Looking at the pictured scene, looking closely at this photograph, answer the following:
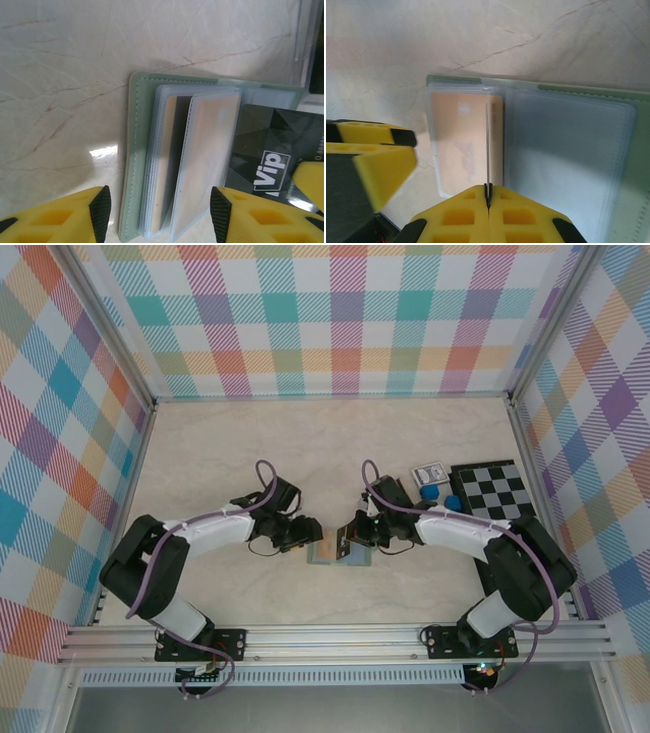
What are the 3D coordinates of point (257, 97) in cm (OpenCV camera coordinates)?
(7.3, -1.8, 14.6)

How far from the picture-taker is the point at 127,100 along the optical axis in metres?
0.099

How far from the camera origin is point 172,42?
3.99 inches

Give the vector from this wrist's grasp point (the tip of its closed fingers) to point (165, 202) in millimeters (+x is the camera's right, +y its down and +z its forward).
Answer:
(3, 14, 29)

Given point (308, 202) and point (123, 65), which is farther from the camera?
point (308, 202)

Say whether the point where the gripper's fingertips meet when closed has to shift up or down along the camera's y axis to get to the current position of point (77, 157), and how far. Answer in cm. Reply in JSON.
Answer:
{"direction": "up", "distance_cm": 1.8}

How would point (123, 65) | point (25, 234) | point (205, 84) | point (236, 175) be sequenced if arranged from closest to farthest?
point (25, 234)
point (123, 65)
point (205, 84)
point (236, 175)

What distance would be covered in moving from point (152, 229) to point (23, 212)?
79mm

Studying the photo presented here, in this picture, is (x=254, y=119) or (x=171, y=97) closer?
(x=171, y=97)

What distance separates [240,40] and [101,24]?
0.089 meters

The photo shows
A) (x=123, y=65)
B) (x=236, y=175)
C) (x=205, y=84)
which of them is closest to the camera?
(x=123, y=65)

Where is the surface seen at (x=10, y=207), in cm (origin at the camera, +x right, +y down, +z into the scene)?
(-6.5, 3.8, 8.6)

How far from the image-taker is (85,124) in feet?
0.301

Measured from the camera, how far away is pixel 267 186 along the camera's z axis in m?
0.130

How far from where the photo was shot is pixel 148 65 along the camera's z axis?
9.9cm

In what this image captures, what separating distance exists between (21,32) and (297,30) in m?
0.183

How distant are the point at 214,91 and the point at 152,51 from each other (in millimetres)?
41

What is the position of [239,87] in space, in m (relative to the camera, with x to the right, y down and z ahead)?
(0.054, -0.023, 0.134)

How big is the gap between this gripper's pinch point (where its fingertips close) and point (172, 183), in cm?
2.8

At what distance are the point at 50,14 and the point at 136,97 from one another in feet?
0.159

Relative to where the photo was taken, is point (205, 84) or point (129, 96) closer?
point (129, 96)

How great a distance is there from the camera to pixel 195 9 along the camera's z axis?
0.102 m

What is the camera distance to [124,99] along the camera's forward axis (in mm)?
98

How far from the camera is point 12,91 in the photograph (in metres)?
0.073

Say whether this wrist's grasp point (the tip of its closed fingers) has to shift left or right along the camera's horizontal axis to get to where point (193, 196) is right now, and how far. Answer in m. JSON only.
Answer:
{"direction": "right", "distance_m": 0.021}

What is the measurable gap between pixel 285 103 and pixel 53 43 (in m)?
0.171

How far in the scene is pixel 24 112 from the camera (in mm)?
77
